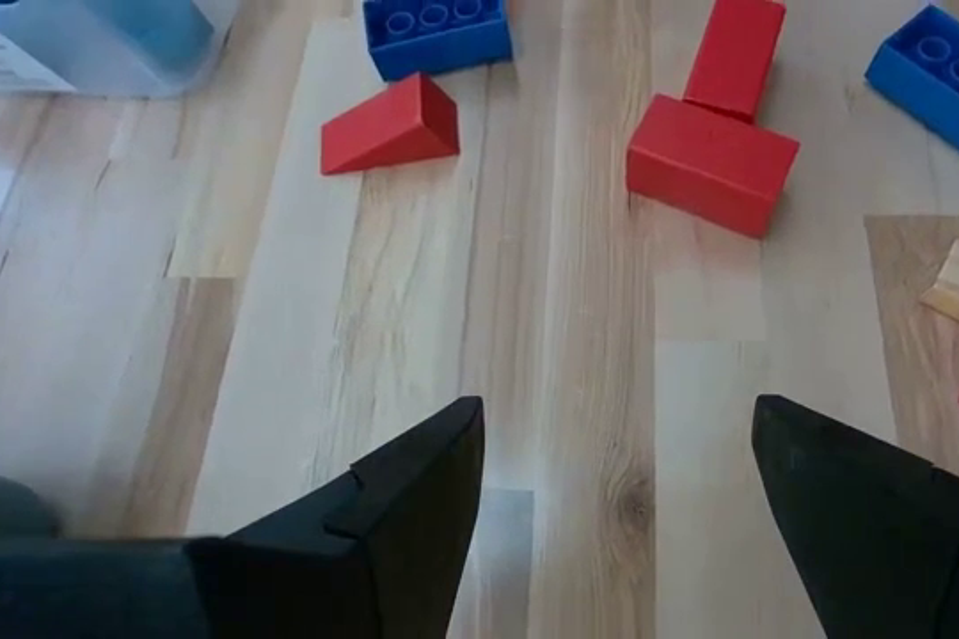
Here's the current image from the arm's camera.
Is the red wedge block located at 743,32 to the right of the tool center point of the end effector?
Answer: Yes
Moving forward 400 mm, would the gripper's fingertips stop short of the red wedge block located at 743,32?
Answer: No
